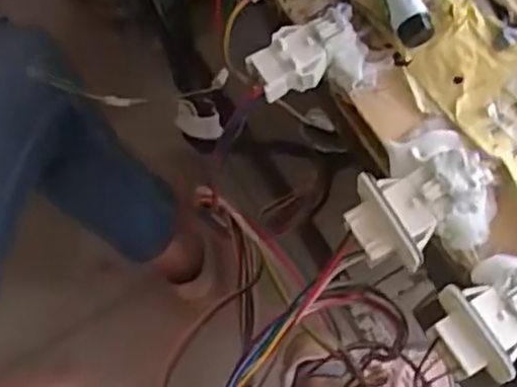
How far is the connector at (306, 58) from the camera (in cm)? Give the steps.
Edge pixels: (260, 82), (360, 39)
True size ≈ 4.8 cm
Size in the image = √((360 − 260)² + (82 − 39)²) = 109 px
Focal length ≈ 710 px
Distance = focal length × true size / size in the image = 710 × 4.8 / 109 = 31.3 cm
